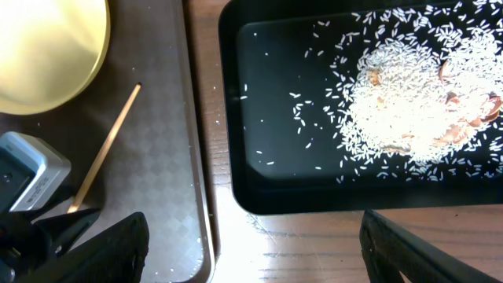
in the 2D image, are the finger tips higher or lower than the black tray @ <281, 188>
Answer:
Lower.
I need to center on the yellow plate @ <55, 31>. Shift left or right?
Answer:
Left.
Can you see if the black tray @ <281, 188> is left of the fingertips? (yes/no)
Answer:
No.
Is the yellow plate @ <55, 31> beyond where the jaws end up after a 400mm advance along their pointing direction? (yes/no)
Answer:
No.
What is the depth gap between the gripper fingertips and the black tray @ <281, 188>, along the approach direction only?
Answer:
146mm.
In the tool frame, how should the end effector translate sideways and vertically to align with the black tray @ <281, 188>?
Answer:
Right by 32mm; down by 82mm.
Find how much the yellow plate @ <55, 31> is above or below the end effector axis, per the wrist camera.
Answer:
Up by 66mm.
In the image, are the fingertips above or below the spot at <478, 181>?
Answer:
Below.
